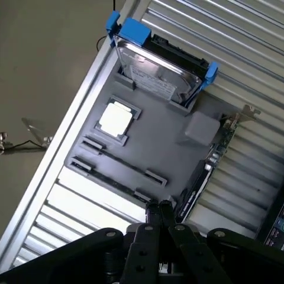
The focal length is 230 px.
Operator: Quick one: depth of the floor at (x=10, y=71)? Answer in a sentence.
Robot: Relative to the camera, the floor at (x=10, y=71) sits at a depth of 1234 mm.
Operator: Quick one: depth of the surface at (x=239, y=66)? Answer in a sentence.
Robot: Relative to the camera, the surface at (x=239, y=66) sits at a depth of 383 mm.
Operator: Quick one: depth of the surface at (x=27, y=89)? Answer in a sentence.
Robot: Relative to the camera, the surface at (x=27, y=89) sits at a depth of 1227 mm.
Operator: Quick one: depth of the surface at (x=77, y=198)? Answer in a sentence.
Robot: Relative to the camera, the surface at (x=77, y=198) sits at a depth of 377 mm.
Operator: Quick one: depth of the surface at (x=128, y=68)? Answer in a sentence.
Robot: Relative to the camera, the surface at (x=128, y=68) sits at a depth of 299 mm.
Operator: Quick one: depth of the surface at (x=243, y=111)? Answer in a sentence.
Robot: Relative to the camera, the surface at (x=243, y=111) sits at a depth of 254 mm.
